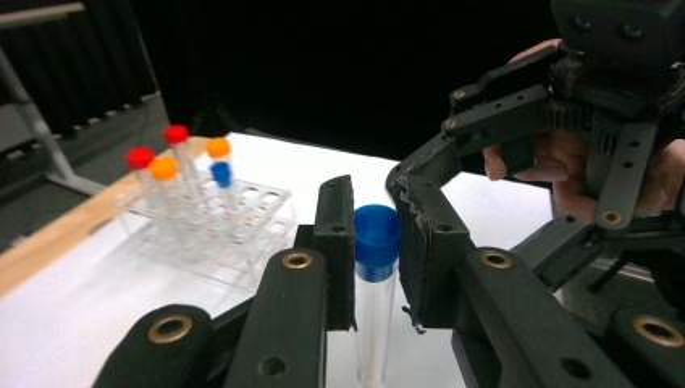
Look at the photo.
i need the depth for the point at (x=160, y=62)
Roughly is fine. 133 centimeters.
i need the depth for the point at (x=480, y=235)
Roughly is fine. 39 centimeters.
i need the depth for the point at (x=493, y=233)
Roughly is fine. 39 centimeters.
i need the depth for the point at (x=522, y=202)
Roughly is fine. 44 centimeters.
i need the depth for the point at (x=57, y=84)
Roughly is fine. 189 centimeters.
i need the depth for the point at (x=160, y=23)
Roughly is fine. 123 centimeters.
